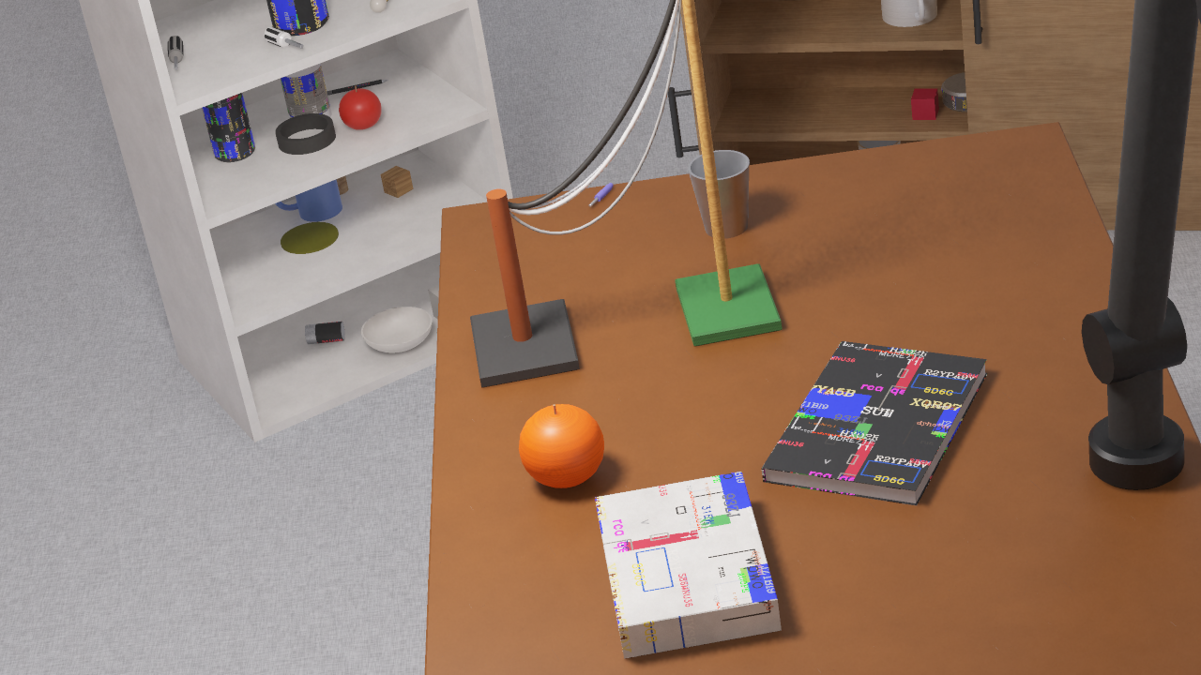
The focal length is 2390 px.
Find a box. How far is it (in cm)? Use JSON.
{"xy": [686, 565], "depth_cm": 211.2}
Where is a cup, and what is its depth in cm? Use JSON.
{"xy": [729, 190], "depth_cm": 261.3}
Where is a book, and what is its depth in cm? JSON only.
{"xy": [876, 423], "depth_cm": 228.6}
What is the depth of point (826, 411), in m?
2.315
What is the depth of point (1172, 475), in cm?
216.9
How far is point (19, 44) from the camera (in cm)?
526.0
